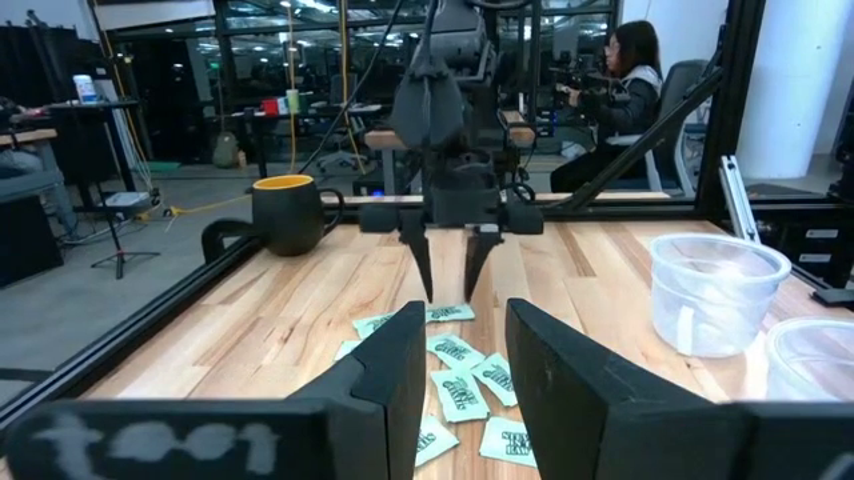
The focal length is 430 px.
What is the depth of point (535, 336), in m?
0.085
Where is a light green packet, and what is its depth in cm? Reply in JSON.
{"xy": [437, 440], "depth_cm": 30.5}
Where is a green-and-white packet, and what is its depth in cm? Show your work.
Location: (461, 399)
Edges: (440, 401), (478, 388)
Span in pixels = sqrt((478 - 440)^2 + (401 - 388)^2) = 40 px
Physical span ≈ 3.3 cm
Depth = focal length * physical span / span in pixels = 430 * 3.3 / 40 = 35.5 cm
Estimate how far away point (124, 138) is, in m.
3.547
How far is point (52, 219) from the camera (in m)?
3.176
